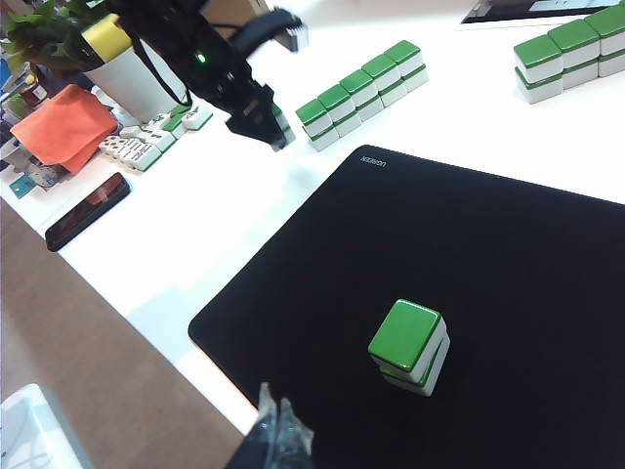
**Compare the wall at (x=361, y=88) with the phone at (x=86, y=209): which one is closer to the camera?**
wall

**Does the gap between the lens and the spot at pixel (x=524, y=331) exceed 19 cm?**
yes

